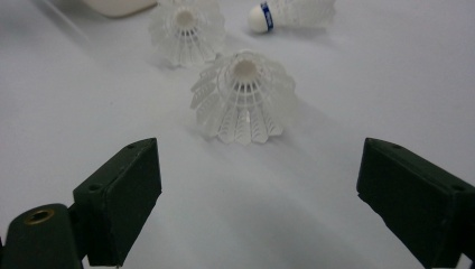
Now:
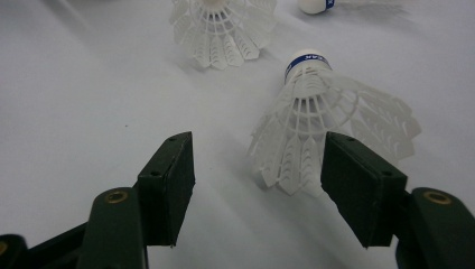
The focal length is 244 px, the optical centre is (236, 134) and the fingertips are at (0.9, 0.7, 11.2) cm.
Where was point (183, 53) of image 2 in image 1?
[159, 56]
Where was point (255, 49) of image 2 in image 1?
[213, 54]
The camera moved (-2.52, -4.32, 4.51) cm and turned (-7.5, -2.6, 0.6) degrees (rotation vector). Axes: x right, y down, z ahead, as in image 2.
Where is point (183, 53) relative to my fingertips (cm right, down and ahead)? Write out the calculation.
Match in image 1: (159, 56)
Lens distortion: small
Without the rotation = (159, 56) rotated by (7.5, 2.6, -0.6) degrees = (166, 21)
Shift in y = 21 - 53 = -32 px
Pixels from centre = 21 - 134 = -113 px
Depth = (focal length × move down - pixels from centre × move ahead) / shift = (244 × (-4.32) - (-113) × 4.51) / (-32) = (-1054.08 - (-509.63)) / (-32) = -544.45 / (-32) = 17.0 cm
Right of the camera = (x - centre x) × depth / focal length = (183 - 236) × 17.0 / 244 = -3.7 cm
Down from the camera = (y - centre y) × depth / focal length = (53 - 134) × 17.0 / 244 = -5.6 cm
Offset = (right, down, depth) - fingertips = (-3.7, -5.6, 17.0) - (0.9, 0.7, 11.2) = (-4.6, -6.3, 5.8) cm
If I closed now, would that point be between the fingertips? no
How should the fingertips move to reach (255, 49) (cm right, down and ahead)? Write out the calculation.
Match in image 1: (213, 54)
Lens distortion: small
Without the rotation = (213, 54) rotated by (7.5, 2.6, -0.6) degrees = (222, 17)
Shift in x = 222 - 255 = -33 px
Pixels from centre = 222 - 236 = -14 px
Depth = (focal length × move right - pixels from centre × move ahead) / shift = (244 × (-2.52) - (-14) × 4.51) / (-33) = (-614.88 - (-63.14)) / (-33) = -551.74 / (-33) = 16.7 cm
Right of the camera = (x - centre x) × depth / focal length = (255 - 236) × 16.7 / 244 = 1.3 cm
Down from the camera = (y - centre y) × depth / focal length = (49 - 134) × 16.7 / 244 = -5.8 cm
Offset = (right, down, depth) - fingertips = (1.3, -5.8, 16.7) - (0.9, 0.7, 11.2) = (0.4, -6.5, 5.5) cm
If I closed now, would that point be between the fingertips? no
